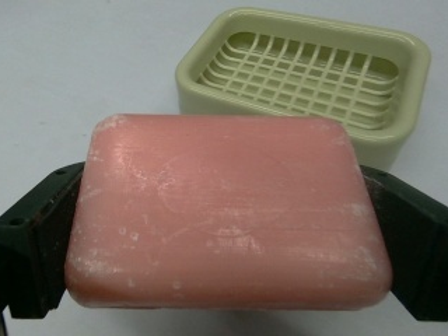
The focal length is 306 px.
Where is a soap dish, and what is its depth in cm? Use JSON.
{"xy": [308, 69], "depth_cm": 18.0}
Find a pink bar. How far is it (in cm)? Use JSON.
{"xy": [223, 213], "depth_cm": 7.0}
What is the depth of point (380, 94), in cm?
16.3
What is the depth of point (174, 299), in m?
0.06
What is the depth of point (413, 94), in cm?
14.1
